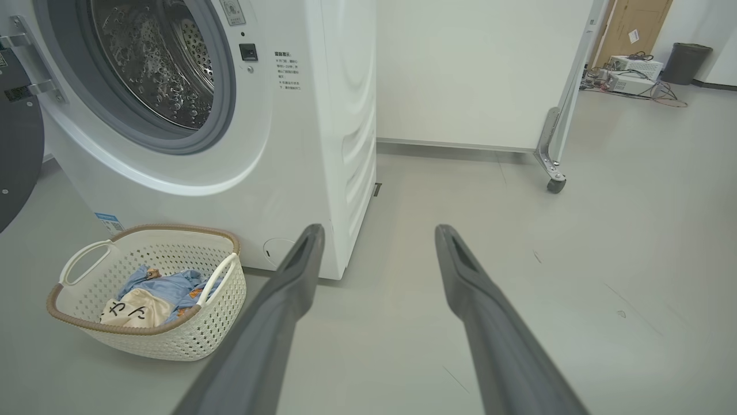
the spot at pixel <565, 19> distance from lens (cm) = 77.4
the spot at pixel <664, 331> ↔ the spot at pixel <512, 260> distance (cm) = 31.6
the spot at pixel <559, 158> range from camera (cm) = 103.9
